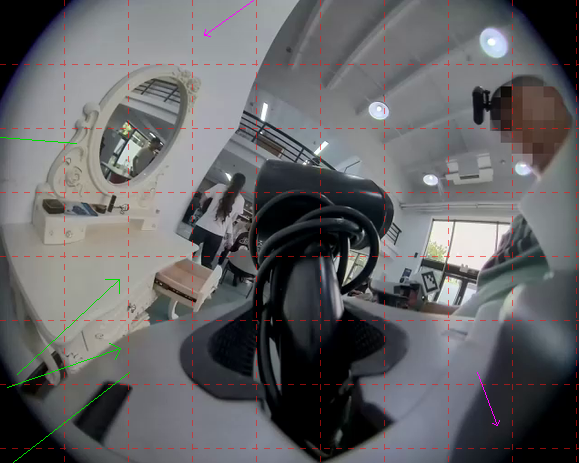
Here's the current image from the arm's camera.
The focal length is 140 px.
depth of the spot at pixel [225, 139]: 1.34 m
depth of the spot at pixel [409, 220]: 5.04 m
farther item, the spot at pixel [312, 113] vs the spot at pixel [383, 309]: The spot at pixel [312, 113]
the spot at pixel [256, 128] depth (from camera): 3.47 m
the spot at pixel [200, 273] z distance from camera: 0.80 m
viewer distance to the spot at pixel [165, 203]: 0.87 m
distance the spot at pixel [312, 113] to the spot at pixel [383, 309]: 6.04 m
